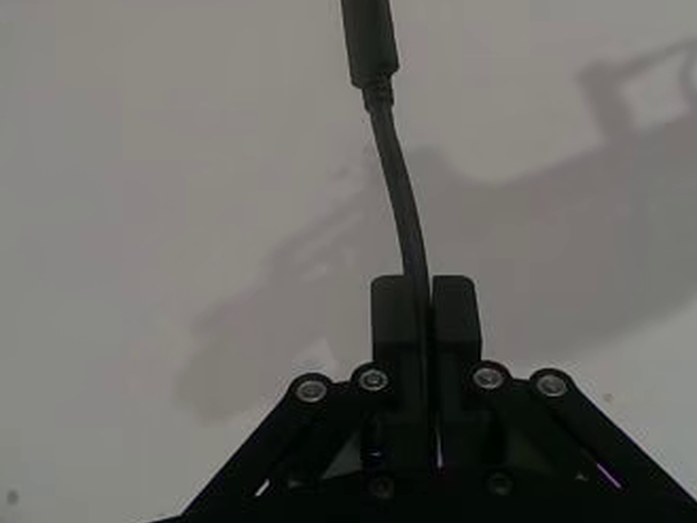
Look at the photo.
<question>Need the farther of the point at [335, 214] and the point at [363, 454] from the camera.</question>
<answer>the point at [335, 214]</answer>
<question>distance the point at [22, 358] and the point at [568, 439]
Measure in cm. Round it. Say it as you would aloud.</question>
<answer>twenty-three centimetres</answer>
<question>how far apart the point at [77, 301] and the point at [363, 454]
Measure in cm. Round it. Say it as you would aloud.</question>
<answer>twenty centimetres</answer>
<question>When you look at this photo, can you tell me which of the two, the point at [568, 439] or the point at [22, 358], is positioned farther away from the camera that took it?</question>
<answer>the point at [22, 358]</answer>
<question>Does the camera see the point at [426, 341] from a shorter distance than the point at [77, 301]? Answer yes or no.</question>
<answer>yes</answer>
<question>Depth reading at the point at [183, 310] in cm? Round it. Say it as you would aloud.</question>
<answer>thirty centimetres</answer>
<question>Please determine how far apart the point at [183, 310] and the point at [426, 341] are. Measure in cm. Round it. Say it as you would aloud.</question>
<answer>sixteen centimetres</answer>
